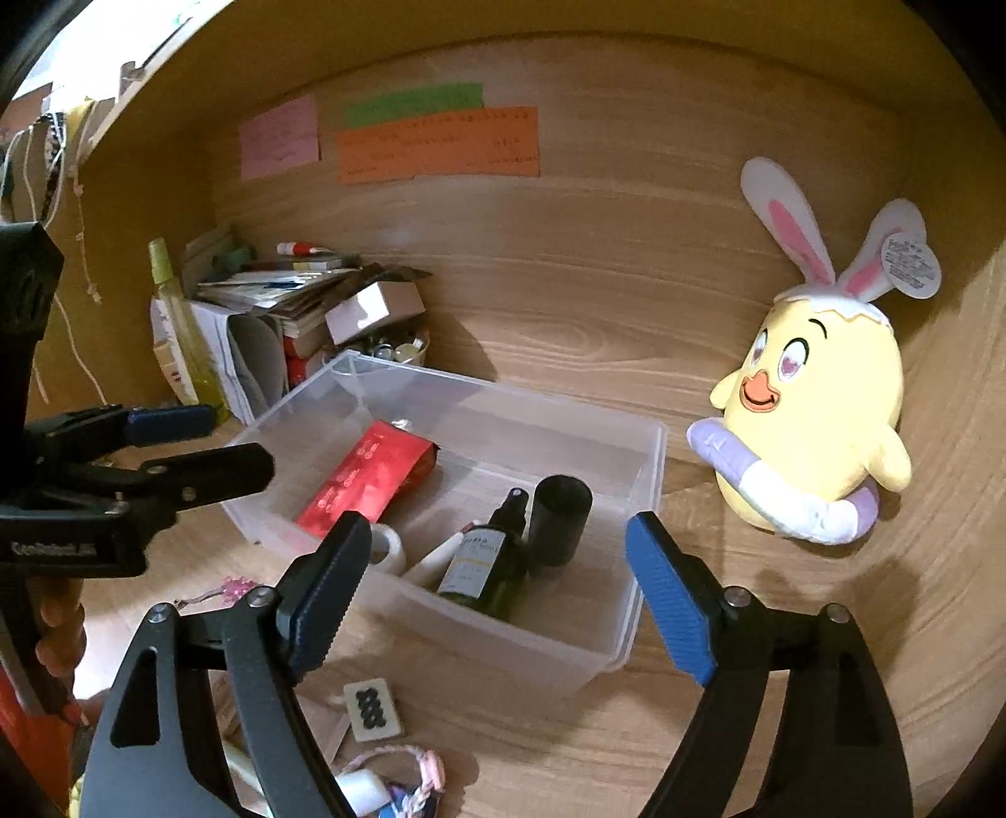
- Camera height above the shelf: 22.2 cm.
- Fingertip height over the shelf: 11.4 cm.
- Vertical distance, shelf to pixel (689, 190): 21.5 cm.
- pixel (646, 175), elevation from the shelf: 22.2 cm.
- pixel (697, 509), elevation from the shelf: 0.0 cm.
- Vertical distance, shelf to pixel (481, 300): 8.9 cm.
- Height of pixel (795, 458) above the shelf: 9.0 cm.
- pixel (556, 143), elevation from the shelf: 24.3 cm.
